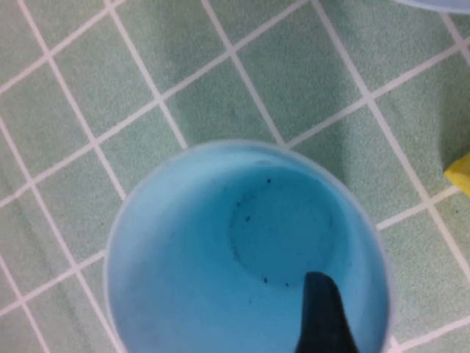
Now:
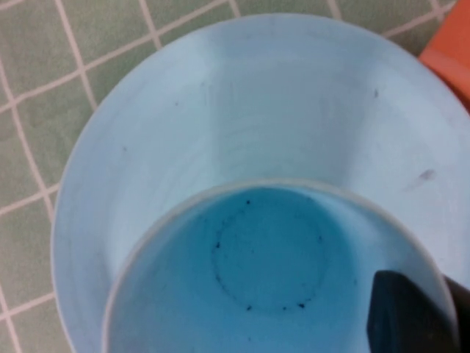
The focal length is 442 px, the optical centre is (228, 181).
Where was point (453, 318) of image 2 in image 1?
on the gripper
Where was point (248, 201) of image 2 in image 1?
moved
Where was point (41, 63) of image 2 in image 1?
out of view
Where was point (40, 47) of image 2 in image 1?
out of view
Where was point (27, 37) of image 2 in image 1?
out of view
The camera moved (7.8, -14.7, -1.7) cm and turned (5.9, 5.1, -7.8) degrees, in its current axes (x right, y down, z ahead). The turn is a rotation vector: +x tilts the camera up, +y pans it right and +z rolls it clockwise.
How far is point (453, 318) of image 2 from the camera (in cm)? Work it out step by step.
In image 1: it moves with the camera, so can't triangulate
Estimated depth ~ 9.2 cm
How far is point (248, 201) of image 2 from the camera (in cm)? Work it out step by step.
In image 1: it moved, so can't triangulate
Estimated depth ~ 19.8 cm
